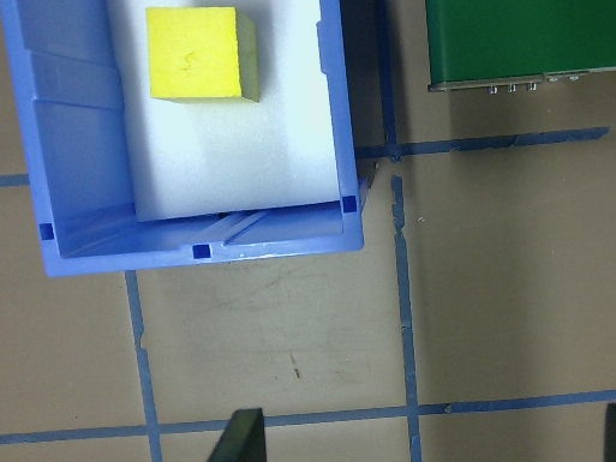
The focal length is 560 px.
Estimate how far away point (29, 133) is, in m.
0.34
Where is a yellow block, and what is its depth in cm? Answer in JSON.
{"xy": [198, 53], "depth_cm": 37.5}
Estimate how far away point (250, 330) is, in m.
0.50
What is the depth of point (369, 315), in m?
0.50
